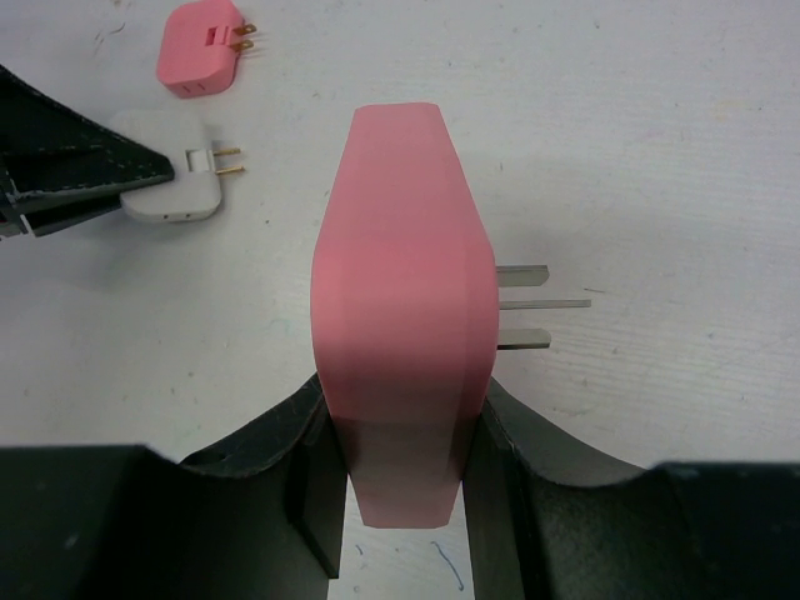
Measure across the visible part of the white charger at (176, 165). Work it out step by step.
True size ≈ 6.7 cm
Edge pixels: (176, 111), (176, 220)
Size in the image = 220 - 111 = 109 px
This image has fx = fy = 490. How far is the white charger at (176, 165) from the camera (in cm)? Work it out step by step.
Depth = focal length * true size / size in the image = 490 * 6.7 / 109 = 30.1 cm
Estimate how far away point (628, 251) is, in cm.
23.1
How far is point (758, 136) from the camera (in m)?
0.224
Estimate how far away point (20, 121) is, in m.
0.242
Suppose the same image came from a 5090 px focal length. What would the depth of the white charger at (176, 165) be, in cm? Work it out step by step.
Depth = focal length * true size / size in the image = 5090 * 6.7 / 109 = 312.9 cm
